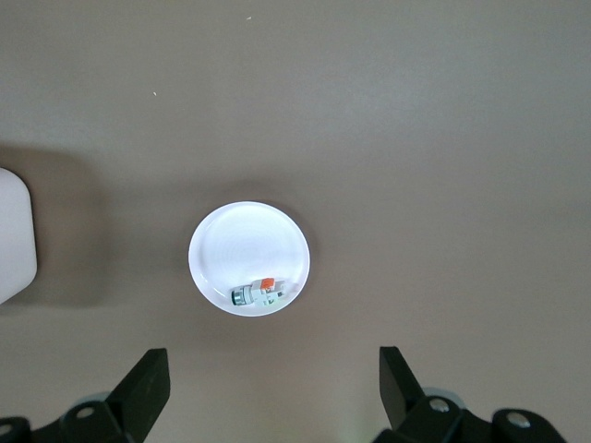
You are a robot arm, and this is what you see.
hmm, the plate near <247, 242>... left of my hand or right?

Left

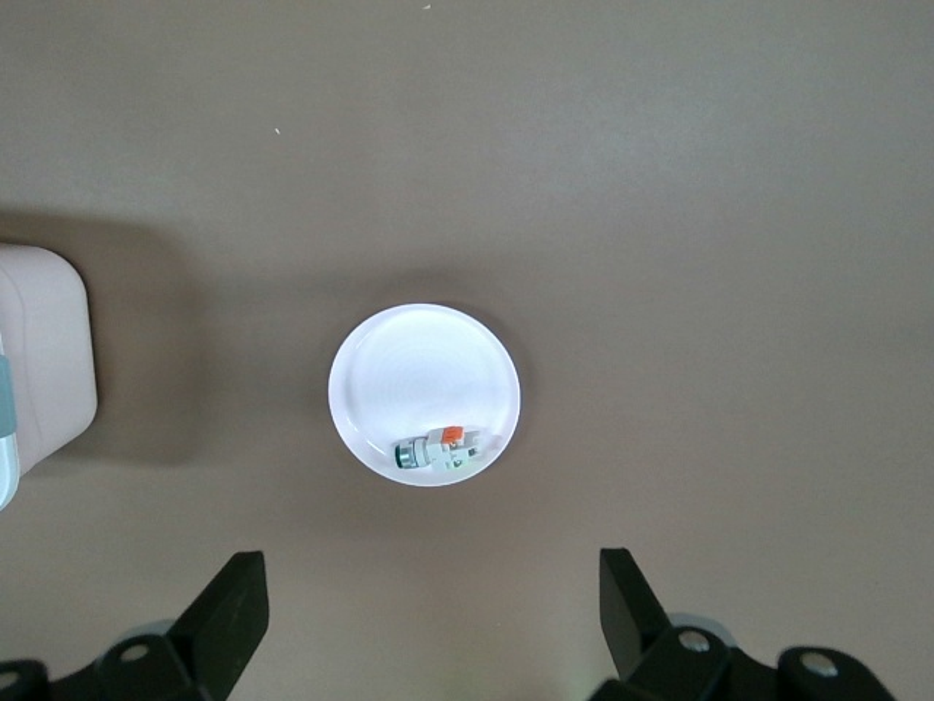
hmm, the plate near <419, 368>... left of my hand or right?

Left

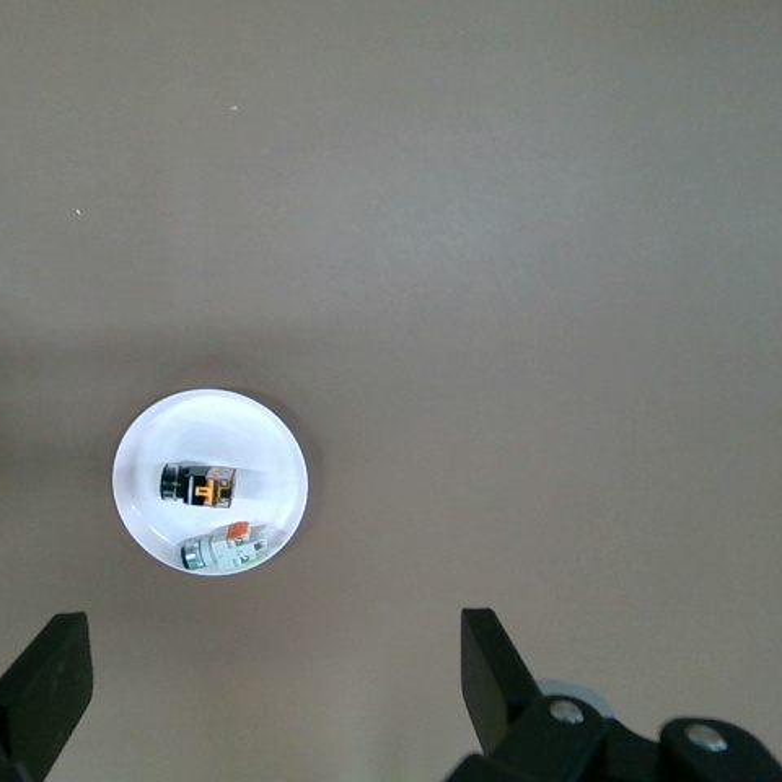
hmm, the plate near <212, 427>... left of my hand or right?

Left

